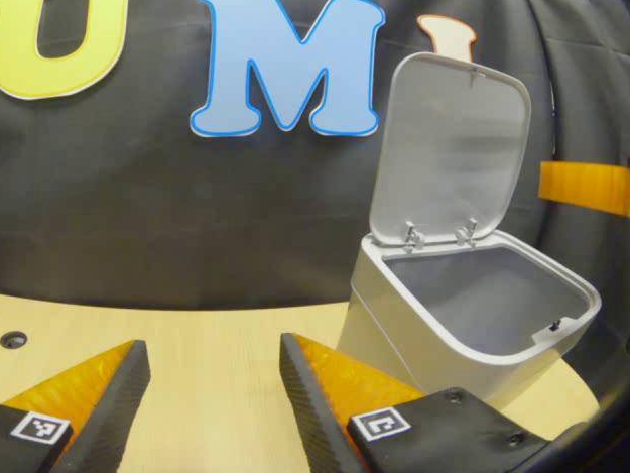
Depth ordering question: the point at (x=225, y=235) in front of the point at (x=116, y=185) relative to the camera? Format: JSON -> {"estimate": false}
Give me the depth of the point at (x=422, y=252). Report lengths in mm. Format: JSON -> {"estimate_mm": 351}
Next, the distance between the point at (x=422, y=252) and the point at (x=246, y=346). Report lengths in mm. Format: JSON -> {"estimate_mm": 369}
